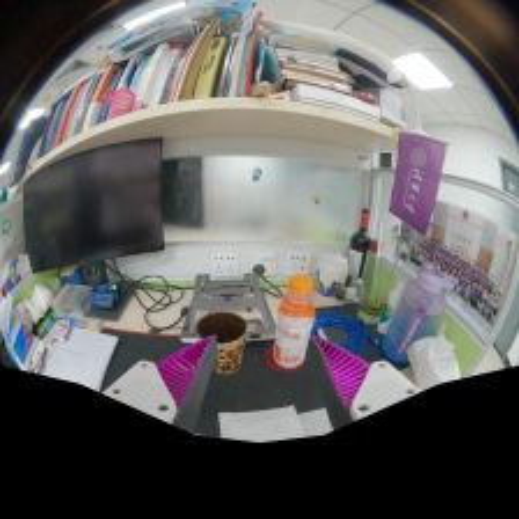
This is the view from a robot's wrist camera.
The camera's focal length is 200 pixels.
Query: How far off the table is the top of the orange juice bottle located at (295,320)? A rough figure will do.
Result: 193 mm.
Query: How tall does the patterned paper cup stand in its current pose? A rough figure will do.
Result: 104 mm.
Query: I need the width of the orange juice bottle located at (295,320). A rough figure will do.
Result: 58 mm.
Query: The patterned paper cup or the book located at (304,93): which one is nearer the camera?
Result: The book.
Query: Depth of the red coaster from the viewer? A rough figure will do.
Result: 396 mm.
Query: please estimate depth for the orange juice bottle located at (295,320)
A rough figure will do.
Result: 313 mm.
